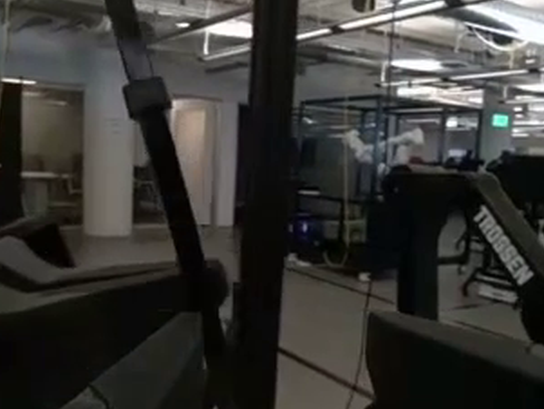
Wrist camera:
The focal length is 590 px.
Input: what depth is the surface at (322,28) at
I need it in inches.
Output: 212.0 inches
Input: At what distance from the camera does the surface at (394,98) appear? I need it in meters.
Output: 5.427 meters
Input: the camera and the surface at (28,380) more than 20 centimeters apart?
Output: no
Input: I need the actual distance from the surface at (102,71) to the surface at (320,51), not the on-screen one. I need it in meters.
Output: 2.039 meters
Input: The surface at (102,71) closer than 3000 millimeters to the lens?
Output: no
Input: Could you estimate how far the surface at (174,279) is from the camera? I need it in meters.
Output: 0.169 meters
